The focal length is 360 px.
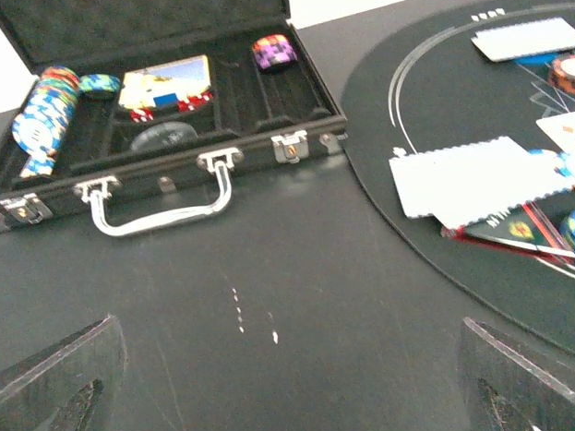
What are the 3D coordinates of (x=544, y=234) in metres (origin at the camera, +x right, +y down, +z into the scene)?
(0.152, 0.011, 0.212)

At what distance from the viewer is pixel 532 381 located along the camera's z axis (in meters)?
0.065

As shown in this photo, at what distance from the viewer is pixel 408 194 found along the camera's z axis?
247mm

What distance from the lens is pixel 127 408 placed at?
18.6 cm

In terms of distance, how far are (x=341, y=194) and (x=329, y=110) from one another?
77 millimetres

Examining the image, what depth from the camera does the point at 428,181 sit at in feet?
0.821

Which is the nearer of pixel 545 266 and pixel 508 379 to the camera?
pixel 508 379

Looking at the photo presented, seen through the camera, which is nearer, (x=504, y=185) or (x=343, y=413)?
(x=343, y=413)

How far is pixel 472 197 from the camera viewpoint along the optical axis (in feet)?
0.754

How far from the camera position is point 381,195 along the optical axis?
0.257 m

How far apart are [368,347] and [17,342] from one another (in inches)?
8.33

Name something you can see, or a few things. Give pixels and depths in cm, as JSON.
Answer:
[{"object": "pale card", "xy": [475, 178], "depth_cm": 24.1}]

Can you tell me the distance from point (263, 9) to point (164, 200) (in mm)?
258

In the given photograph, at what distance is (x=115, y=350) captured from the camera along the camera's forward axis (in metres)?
0.090

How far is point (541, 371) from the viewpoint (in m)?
0.066

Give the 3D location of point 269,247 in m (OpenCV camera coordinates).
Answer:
(-0.012, 0.021, 0.242)

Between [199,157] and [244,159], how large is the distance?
0.033 m

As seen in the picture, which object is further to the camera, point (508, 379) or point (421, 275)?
point (421, 275)
